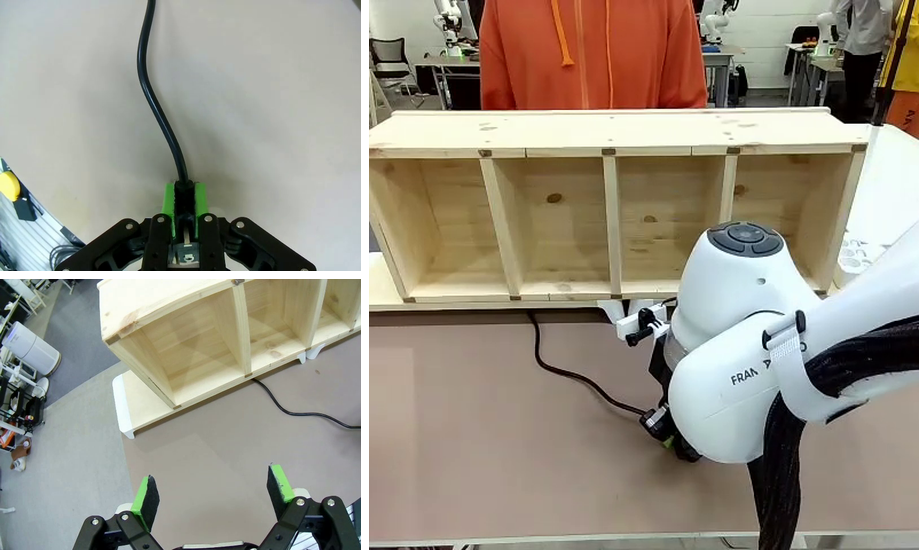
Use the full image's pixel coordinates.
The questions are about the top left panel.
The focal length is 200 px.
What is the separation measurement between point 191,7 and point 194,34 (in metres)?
0.026

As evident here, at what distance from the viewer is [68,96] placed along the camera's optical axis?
0.161m

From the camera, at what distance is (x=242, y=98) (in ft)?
0.505

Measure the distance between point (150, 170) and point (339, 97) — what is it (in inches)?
7.31

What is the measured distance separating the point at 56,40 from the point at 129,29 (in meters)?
0.076

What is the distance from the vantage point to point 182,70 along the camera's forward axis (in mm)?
153

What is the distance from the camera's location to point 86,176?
0.172m

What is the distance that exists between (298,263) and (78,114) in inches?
7.35

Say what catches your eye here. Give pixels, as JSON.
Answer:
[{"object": "cable", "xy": [153, 101]}]

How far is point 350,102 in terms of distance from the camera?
146 mm

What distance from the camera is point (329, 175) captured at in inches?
6.27

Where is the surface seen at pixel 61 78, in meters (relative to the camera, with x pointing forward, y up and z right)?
(0.159, 0.057, -0.109)

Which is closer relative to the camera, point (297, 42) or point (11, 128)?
point (297, 42)

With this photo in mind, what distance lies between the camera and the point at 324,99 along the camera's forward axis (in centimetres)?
14.9

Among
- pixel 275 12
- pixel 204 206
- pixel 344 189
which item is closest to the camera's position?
pixel 204 206

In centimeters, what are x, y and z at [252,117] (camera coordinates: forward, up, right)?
(15.6, 1.8, 5.7)

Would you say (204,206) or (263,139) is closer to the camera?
(204,206)

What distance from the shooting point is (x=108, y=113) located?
0.531ft
